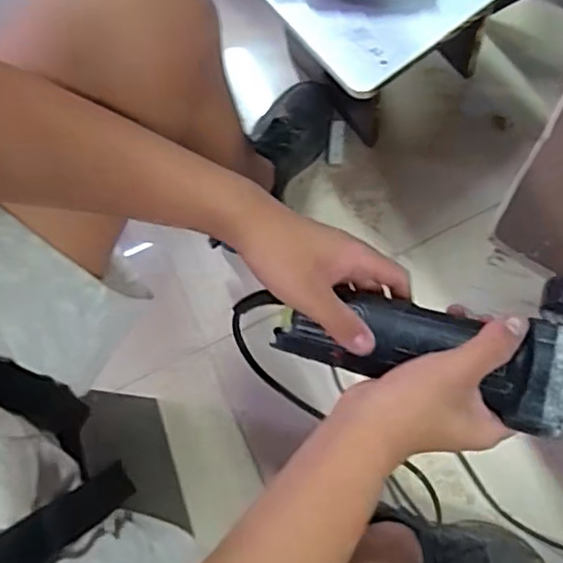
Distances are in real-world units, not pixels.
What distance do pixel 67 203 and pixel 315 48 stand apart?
18.11 inches

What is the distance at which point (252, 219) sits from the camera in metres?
0.429

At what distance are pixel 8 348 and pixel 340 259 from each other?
257mm

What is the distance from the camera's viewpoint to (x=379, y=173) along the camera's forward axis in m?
0.989

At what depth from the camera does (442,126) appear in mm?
988

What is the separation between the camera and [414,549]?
74.8 centimetres

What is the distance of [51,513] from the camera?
1.505ft

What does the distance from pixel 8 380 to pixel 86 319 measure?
84mm

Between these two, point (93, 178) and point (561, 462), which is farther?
point (561, 462)

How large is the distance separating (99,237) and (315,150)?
0.499m

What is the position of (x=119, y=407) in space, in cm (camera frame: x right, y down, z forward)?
(-19.2, 14.7, 80.5)

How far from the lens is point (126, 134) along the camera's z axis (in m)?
0.412

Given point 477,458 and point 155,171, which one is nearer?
point 155,171

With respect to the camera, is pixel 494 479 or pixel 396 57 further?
pixel 494 479

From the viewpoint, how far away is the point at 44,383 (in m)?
0.545

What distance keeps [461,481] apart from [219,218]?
0.619 m

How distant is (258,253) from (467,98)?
2.282 ft

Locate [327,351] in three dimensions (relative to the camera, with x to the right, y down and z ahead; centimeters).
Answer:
(3.5, 4.9, 46.5)

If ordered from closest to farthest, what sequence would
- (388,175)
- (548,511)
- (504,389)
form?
(504,389) < (548,511) < (388,175)

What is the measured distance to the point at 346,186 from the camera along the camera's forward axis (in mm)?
994

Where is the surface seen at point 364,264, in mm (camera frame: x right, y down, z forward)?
(61, -14, 453)

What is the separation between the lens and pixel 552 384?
38.2 cm

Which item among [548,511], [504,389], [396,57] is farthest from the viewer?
[548,511]
